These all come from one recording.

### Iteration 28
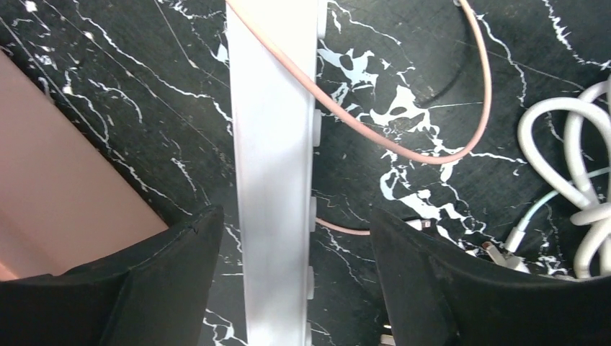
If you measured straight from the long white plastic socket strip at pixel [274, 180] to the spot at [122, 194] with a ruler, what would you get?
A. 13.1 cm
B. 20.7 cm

A. 13.1 cm

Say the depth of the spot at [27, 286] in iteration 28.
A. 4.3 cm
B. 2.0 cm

A. 4.3 cm


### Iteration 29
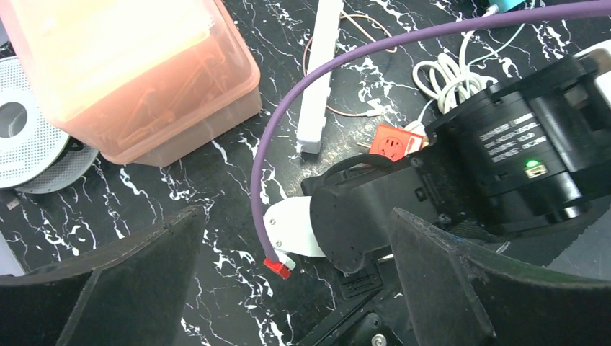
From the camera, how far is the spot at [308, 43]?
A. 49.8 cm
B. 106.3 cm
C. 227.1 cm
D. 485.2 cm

A. 49.8 cm

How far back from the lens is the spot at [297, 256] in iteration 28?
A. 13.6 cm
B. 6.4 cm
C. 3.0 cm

A. 13.6 cm

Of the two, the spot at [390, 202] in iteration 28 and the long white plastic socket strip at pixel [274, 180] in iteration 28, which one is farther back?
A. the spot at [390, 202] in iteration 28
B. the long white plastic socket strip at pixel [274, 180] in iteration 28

A. the spot at [390, 202] in iteration 28


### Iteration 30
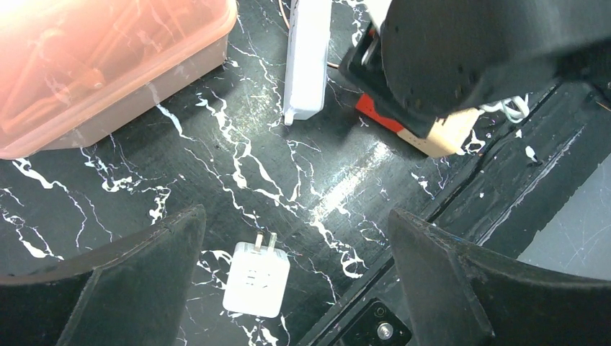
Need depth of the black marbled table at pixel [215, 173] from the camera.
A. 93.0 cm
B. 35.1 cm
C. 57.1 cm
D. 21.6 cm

B. 35.1 cm


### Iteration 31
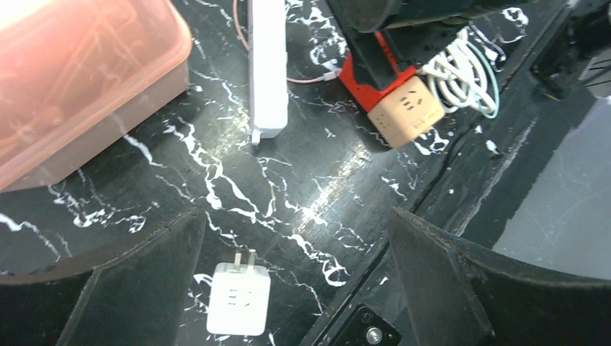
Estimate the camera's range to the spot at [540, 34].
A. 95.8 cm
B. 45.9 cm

B. 45.9 cm


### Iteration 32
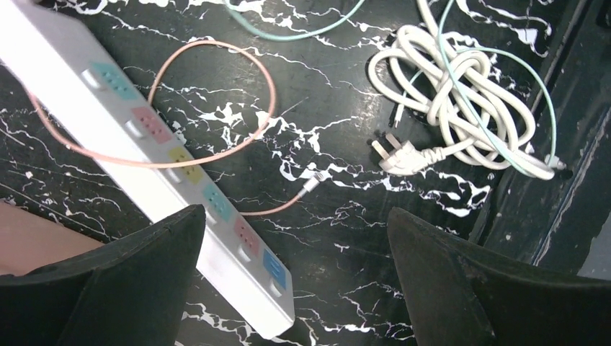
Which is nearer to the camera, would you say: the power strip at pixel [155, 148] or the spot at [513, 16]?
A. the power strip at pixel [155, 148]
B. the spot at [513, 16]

A. the power strip at pixel [155, 148]

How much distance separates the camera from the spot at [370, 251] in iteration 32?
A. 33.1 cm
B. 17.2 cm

A. 33.1 cm

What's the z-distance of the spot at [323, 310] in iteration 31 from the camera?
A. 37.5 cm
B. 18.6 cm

A. 37.5 cm

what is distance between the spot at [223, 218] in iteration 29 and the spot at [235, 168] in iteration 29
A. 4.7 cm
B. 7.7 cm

B. 7.7 cm

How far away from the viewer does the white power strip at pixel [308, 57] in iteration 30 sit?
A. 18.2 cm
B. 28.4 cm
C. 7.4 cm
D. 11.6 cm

B. 28.4 cm

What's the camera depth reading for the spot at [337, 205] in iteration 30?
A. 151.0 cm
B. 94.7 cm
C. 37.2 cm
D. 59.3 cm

C. 37.2 cm

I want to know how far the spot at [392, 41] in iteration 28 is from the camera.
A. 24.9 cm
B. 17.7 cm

B. 17.7 cm

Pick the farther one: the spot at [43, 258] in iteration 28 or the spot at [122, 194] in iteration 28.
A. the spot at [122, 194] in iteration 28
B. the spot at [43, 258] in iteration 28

A. the spot at [122, 194] in iteration 28

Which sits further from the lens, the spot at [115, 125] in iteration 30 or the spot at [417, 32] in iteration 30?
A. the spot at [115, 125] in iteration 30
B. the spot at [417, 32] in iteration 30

A. the spot at [115, 125] in iteration 30

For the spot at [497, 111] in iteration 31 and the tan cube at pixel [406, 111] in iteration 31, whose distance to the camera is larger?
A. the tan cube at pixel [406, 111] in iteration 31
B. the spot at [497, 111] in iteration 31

B. the spot at [497, 111] in iteration 31

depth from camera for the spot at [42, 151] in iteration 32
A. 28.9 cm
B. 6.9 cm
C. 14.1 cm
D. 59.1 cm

A. 28.9 cm

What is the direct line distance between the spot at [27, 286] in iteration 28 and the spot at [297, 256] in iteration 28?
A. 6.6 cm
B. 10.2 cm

B. 10.2 cm

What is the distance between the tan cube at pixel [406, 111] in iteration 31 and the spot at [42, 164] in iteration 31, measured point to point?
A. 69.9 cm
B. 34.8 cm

B. 34.8 cm

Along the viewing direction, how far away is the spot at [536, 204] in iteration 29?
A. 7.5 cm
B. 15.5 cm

B. 15.5 cm

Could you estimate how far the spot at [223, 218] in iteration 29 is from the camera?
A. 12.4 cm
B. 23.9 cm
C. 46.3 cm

C. 46.3 cm

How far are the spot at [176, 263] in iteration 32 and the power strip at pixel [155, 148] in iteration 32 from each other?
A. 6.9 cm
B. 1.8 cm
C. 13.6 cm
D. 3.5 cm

C. 13.6 cm

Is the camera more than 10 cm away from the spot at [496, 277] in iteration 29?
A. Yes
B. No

B. No

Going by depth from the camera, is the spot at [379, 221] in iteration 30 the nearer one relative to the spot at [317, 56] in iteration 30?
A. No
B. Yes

A. No

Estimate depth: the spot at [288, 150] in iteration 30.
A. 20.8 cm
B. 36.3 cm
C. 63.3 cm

B. 36.3 cm

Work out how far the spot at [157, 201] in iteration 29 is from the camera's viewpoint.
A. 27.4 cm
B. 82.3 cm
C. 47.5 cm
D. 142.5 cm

C. 47.5 cm

